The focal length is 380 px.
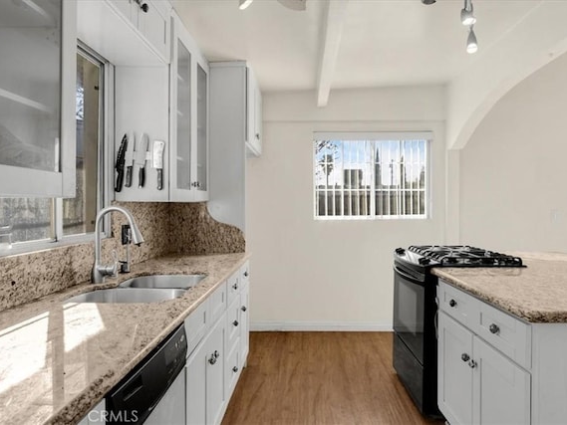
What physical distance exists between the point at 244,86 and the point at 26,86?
213cm

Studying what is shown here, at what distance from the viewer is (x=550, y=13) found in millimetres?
2195

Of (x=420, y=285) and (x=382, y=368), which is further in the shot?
(x=382, y=368)

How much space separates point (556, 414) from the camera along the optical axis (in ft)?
4.30

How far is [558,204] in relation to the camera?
3.81 m

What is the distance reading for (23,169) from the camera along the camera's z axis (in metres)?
0.98

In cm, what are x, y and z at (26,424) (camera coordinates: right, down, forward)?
(-40, 33, 60)

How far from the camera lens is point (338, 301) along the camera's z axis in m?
3.96

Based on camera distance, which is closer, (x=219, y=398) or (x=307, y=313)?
(x=219, y=398)

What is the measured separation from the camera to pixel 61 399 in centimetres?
68

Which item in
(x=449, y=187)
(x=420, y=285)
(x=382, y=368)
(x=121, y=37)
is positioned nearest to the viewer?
(x=121, y=37)

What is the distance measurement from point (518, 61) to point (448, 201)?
1603mm

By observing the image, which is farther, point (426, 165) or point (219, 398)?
point (426, 165)

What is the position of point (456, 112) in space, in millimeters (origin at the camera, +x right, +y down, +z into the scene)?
(1655, -950, 3582)

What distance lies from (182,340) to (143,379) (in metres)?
0.31

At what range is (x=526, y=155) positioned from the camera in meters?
3.82

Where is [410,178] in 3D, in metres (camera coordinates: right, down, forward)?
(1.36, -0.36, 4.04)

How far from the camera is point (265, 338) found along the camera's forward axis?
374cm

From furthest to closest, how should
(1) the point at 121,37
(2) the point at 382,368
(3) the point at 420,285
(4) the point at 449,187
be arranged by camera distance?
1. (4) the point at 449,187
2. (2) the point at 382,368
3. (3) the point at 420,285
4. (1) the point at 121,37

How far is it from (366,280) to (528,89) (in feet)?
8.39

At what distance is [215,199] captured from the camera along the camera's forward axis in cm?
307

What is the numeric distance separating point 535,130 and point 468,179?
0.83 metres

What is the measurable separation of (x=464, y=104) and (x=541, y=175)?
4.08 ft
